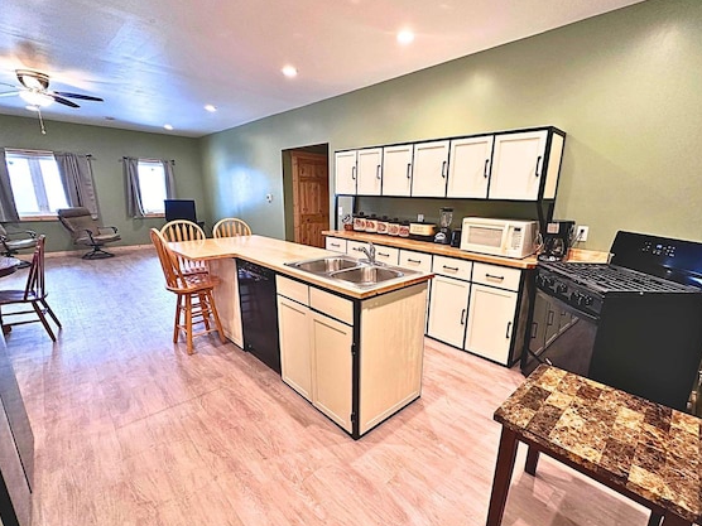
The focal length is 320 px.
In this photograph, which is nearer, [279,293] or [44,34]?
[279,293]

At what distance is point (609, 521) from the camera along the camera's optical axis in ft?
4.33

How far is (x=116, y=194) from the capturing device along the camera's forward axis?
738 centimetres

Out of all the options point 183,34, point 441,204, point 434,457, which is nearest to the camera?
point 434,457

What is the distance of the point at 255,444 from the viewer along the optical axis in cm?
179

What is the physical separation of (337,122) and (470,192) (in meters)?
2.44

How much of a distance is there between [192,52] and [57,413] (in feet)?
10.3

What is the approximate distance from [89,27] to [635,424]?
14.2ft

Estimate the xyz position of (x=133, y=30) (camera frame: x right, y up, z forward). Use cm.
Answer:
(-177, 189, 278)

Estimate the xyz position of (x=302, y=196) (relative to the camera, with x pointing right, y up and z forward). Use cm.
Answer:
(-87, 121, 596)

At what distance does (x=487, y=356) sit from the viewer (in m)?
2.61

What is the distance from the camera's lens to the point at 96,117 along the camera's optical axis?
20.5 feet

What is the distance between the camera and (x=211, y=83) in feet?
13.3

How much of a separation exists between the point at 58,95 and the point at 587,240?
6080mm

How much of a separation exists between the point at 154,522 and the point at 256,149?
593 cm

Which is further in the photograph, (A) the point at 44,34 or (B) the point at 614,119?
(A) the point at 44,34

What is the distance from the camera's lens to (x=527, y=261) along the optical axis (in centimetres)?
238

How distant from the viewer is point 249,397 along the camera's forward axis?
2.21m

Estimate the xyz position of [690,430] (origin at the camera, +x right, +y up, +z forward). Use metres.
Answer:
(1.19, -0.59, 1.04)

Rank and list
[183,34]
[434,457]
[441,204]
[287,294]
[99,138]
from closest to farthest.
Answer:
1. [434,457]
2. [287,294]
3. [183,34]
4. [441,204]
5. [99,138]

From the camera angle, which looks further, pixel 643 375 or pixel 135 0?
pixel 135 0

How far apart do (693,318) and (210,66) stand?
14.6ft

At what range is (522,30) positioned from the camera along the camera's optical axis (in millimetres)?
2536
